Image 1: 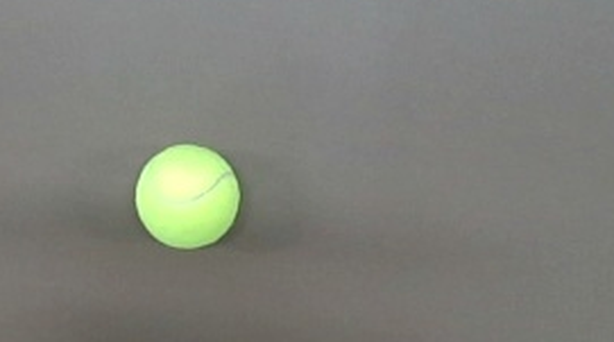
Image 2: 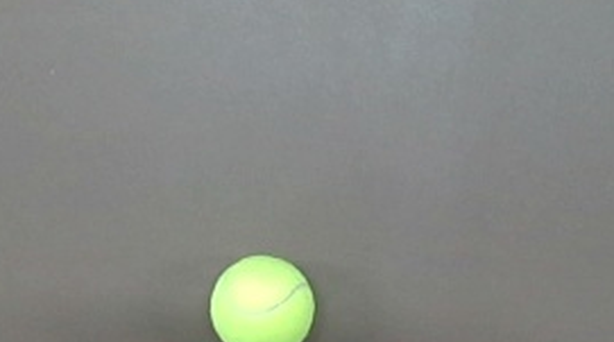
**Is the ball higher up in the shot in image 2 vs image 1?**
No

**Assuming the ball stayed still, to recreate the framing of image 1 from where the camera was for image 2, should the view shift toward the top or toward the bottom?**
Toward the bottom

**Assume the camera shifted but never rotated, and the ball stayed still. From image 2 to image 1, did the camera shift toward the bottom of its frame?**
Yes

